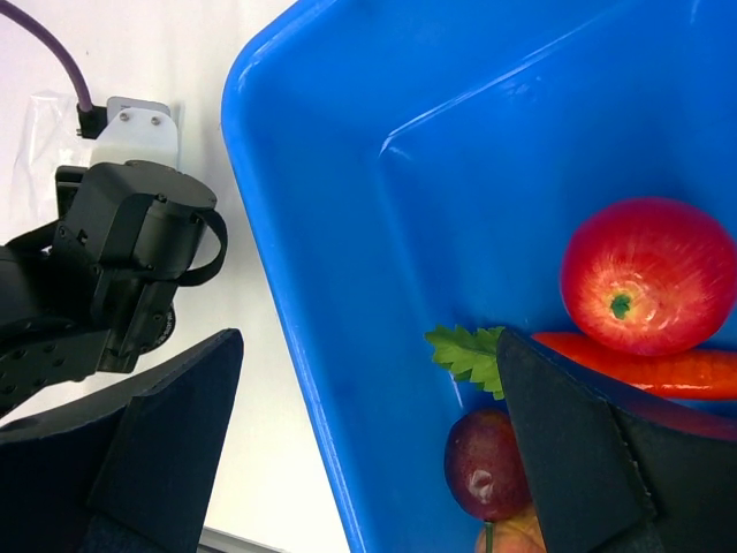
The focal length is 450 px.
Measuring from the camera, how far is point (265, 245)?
0.24 m

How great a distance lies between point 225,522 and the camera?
1.437 ft

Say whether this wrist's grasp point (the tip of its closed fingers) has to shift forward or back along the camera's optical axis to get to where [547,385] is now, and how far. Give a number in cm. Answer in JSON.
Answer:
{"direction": "back", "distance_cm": 4.1}

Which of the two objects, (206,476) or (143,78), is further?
(143,78)

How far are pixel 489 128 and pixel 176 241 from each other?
215mm

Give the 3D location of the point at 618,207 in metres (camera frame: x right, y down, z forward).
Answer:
(0.122, -0.036, 0.222)

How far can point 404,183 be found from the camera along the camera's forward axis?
33.5 cm

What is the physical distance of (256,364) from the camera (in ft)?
1.35

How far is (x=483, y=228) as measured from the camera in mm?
310

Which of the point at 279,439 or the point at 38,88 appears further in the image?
the point at 38,88

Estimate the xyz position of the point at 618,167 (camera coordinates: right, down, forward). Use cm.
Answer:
(14.9, -6.9, 27.1)

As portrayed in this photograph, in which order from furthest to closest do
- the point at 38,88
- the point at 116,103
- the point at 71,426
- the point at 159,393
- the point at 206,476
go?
the point at 38,88 → the point at 116,103 → the point at 206,476 → the point at 159,393 → the point at 71,426

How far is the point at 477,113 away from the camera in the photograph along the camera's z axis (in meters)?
0.31

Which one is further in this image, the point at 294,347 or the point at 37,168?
the point at 37,168

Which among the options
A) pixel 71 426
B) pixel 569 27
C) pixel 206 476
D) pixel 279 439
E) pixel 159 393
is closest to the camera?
pixel 71 426

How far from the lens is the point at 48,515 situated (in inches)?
2.46

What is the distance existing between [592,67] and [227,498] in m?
0.47

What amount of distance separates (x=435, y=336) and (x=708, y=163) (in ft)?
0.60

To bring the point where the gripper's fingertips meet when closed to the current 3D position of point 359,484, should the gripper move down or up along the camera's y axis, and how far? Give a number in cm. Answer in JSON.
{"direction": "down", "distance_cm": 8.2}

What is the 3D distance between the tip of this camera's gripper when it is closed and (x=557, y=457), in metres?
0.07

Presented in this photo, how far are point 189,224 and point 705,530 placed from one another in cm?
26.2

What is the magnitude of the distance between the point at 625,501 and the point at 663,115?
261mm

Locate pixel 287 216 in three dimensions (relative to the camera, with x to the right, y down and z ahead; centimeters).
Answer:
(-4.7, -3.6, 25.0)

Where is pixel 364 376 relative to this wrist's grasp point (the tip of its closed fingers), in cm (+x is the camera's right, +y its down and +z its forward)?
(-0.3, 3.4, 10.6)

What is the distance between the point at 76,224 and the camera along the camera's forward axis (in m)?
0.25

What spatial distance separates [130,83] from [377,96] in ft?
1.10

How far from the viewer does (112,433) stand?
7.6 centimetres
